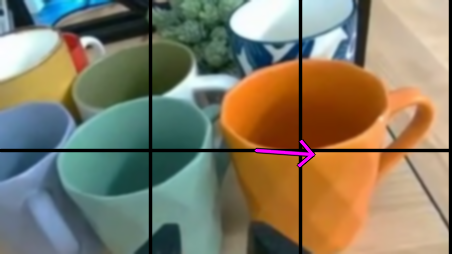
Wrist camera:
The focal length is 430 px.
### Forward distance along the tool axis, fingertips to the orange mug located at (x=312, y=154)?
approx. 94 mm

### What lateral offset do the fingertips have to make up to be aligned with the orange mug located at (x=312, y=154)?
54 mm right

